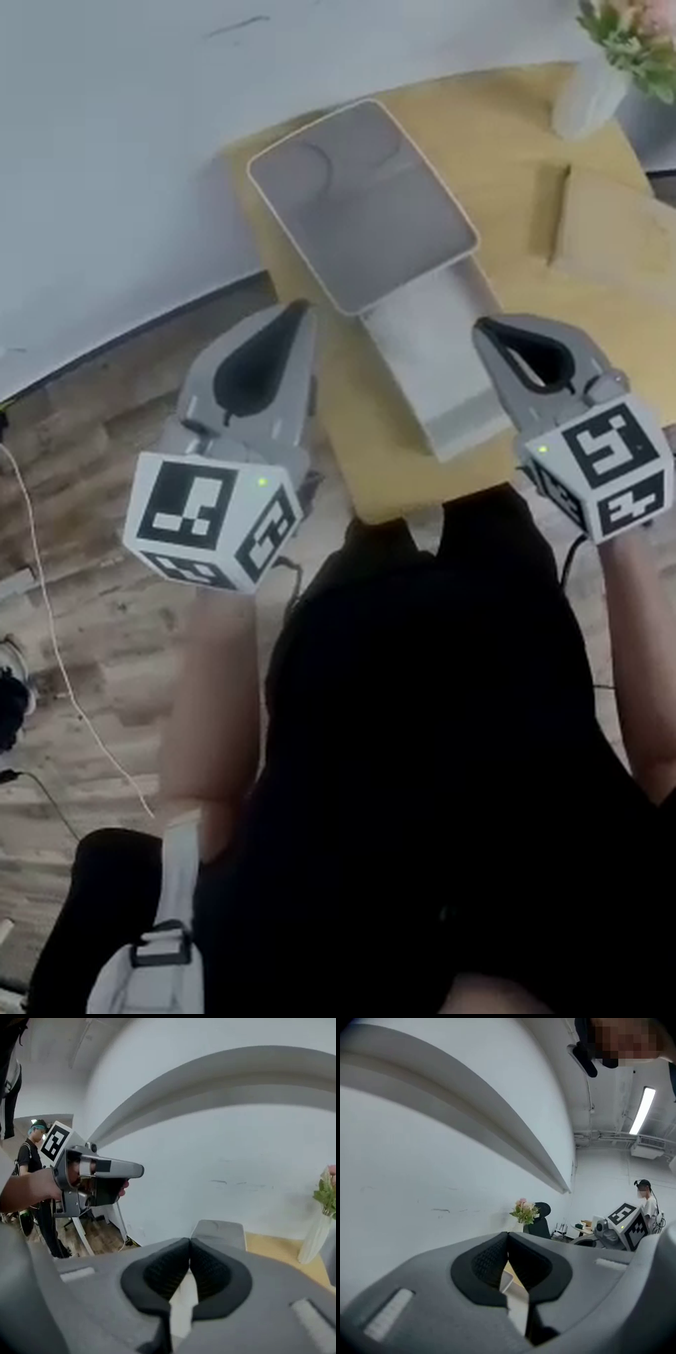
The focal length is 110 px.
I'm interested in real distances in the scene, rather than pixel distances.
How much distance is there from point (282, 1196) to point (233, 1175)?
0.240 metres

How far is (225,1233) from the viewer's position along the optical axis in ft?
1.156

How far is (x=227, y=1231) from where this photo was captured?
0.355 m

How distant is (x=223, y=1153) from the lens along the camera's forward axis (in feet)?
1.416

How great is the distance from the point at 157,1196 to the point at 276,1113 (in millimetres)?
832

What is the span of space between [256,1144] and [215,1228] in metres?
0.394

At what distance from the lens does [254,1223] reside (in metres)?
0.393

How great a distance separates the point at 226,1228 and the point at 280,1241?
0.986 feet

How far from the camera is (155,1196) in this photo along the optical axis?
0.810 meters

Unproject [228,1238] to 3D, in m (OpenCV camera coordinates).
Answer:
(0.211, 0.194, 0.321)

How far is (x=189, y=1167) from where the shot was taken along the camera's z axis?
0.567 m

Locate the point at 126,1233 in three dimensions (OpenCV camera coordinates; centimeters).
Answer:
(-58.0, 64.2, 139.5)

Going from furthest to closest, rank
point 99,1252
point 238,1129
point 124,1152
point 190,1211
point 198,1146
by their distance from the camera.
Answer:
1. point 99,1252
2. point 124,1152
3. point 190,1211
4. point 198,1146
5. point 238,1129

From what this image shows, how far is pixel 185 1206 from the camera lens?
2.117 ft

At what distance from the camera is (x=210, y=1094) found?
0.403m

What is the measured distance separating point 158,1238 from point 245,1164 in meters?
0.902

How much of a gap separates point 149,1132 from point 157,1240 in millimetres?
924

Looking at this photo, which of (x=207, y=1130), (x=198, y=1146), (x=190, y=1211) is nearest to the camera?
(x=207, y=1130)

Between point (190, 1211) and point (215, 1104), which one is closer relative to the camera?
point (215, 1104)

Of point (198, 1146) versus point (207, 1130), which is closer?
point (207, 1130)

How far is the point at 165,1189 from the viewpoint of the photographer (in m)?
0.725

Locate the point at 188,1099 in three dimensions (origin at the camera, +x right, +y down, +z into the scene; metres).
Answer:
(0.090, -0.476, 0.484)

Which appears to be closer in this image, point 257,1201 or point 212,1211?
point 257,1201
